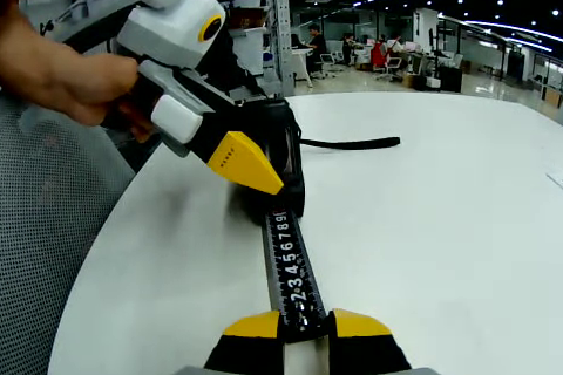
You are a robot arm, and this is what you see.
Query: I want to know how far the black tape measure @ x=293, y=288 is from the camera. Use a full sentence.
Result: In camera coordinates, the black tape measure @ x=293, y=288 has a depth of 13.0 centimeters.
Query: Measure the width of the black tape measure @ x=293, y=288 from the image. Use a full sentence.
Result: From the image, the width of the black tape measure @ x=293, y=288 is estimated at 2.7 centimeters.
